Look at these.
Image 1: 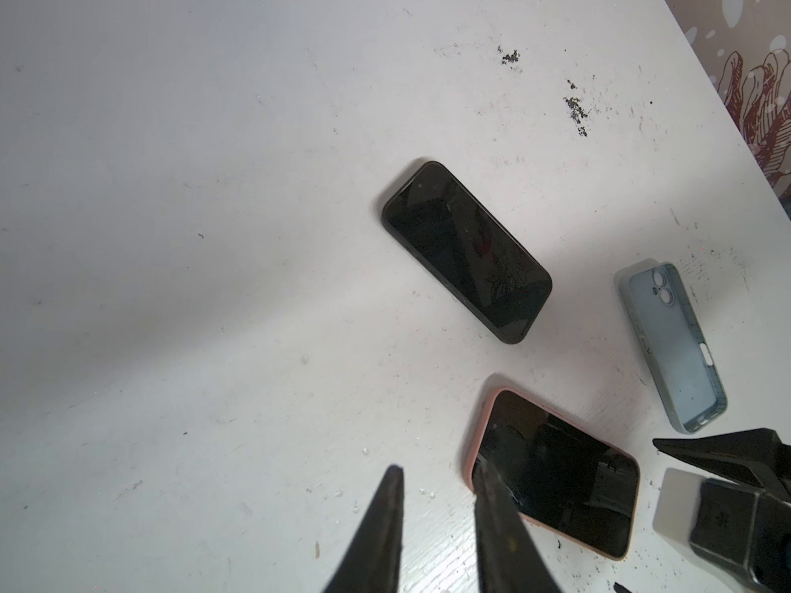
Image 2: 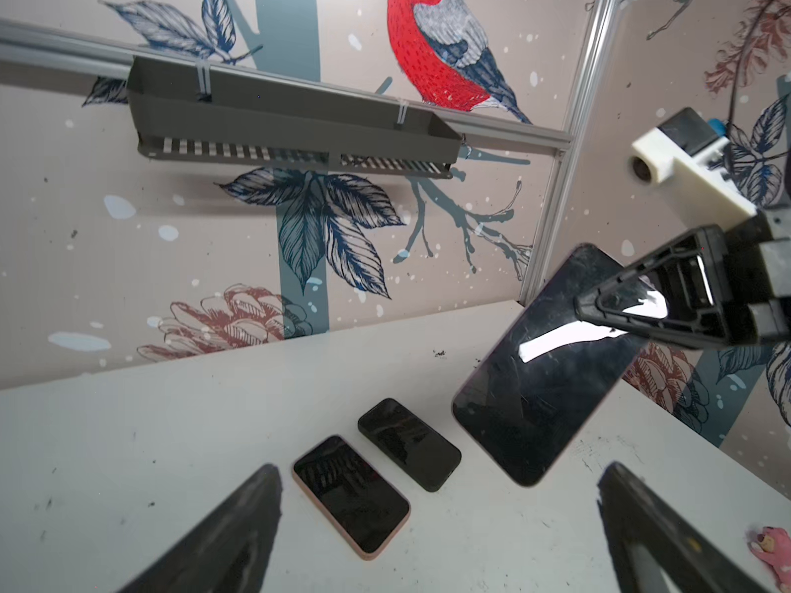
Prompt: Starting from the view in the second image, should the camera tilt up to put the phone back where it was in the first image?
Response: No.

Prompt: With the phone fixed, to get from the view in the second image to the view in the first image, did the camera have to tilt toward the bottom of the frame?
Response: Yes.

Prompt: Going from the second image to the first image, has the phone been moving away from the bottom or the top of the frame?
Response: The bottom.

